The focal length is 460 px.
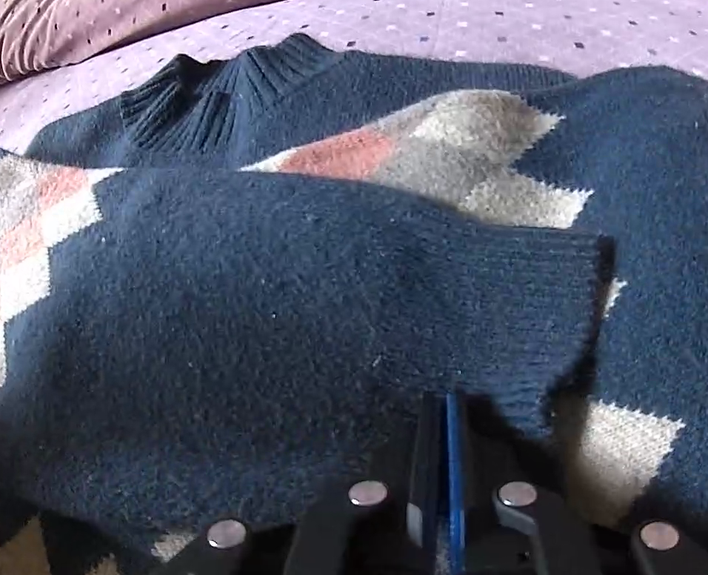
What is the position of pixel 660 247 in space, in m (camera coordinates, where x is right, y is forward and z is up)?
(0.077, 0.097, 0.011)

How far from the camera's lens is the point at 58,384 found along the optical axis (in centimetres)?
14.6

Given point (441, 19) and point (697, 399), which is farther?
point (441, 19)

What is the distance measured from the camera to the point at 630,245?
10.3 cm

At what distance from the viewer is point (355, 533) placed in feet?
0.230

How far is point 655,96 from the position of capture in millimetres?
125

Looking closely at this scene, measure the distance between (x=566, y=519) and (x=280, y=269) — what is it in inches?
4.11

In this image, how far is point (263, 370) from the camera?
0.403ft

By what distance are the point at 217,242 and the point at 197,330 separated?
0.034 meters

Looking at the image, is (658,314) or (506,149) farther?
(506,149)

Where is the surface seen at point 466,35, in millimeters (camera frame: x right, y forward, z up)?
(70, 275, 175)

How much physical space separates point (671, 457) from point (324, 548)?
0.248 feet

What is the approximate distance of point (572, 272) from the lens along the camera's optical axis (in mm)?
106

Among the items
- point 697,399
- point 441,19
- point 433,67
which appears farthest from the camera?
point 441,19

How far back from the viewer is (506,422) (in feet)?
0.325

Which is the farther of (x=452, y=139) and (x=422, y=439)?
(x=452, y=139)

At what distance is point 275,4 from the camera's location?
410mm

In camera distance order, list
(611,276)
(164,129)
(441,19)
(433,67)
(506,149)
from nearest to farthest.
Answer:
(611,276), (506,149), (433,67), (164,129), (441,19)

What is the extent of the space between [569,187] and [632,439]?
7.9cm

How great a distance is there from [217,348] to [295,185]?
6.5 cm

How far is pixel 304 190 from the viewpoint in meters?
0.158

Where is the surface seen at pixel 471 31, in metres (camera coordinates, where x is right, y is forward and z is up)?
(0.075, 0.277, 0.180)

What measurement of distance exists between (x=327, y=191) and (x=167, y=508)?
11.3cm
